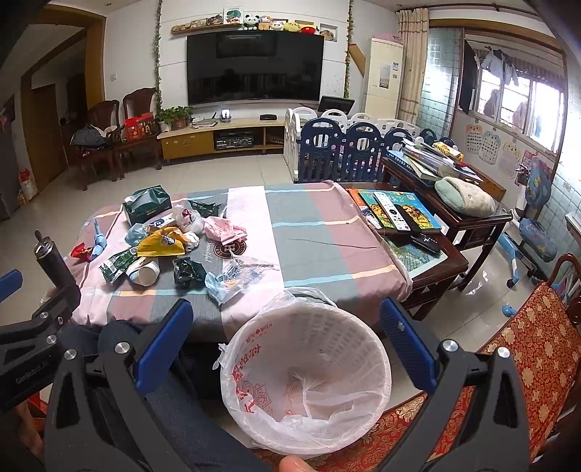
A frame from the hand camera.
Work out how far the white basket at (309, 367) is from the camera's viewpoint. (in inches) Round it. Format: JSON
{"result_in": 19}

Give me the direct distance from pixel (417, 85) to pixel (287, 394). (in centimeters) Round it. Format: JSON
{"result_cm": 330}

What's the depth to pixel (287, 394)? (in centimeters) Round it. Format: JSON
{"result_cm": 45}

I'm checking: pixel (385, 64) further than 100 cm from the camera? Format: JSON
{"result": true}

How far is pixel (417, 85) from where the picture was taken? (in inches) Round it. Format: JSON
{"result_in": 80}

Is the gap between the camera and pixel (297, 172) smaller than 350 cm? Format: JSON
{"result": true}

